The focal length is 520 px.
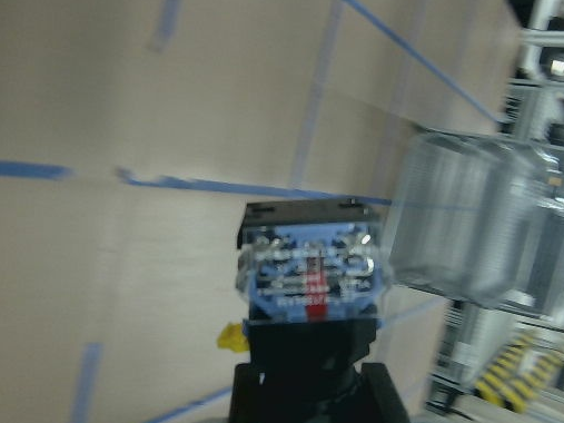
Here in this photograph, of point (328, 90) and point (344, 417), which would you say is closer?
point (344, 417)

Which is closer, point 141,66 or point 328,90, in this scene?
point 141,66

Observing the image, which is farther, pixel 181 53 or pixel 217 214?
pixel 217 214

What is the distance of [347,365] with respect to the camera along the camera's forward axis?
0.130 metres

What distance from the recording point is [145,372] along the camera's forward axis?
1.563ft

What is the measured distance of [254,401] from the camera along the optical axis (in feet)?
0.440

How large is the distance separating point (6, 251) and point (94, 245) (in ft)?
0.226

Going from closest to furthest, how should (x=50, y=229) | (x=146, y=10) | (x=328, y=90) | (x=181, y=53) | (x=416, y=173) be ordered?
1. (x=50, y=229)
2. (x=146, y=10)
3. (x=181, y=53)
4. (x=328, y=90)
5. (x=416, y=173)

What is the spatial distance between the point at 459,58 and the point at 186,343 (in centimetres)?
79.1

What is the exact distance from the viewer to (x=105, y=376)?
43.6 centimetres

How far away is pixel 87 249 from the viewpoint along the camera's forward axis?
39.0 cm

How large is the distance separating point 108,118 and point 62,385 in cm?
21.1

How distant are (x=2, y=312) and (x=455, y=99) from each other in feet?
3.074

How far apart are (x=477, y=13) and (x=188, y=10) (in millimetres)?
807

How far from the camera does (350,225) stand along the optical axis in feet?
0.401

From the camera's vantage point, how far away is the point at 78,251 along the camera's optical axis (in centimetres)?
38.3

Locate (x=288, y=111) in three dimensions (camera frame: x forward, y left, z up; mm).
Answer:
(572, -7, 110)

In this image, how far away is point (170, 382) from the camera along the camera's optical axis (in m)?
0.511

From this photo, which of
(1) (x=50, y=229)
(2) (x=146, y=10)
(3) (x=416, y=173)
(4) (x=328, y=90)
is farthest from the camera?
(3) (x=416, y=173)

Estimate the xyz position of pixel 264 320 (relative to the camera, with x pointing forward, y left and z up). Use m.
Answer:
(0.126, 0.004, -0.026)

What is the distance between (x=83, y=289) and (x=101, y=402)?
11.1 centimetres

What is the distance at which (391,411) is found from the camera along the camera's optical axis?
0.419ft

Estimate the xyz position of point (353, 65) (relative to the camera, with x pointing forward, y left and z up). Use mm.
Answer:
(667, -92, 189)
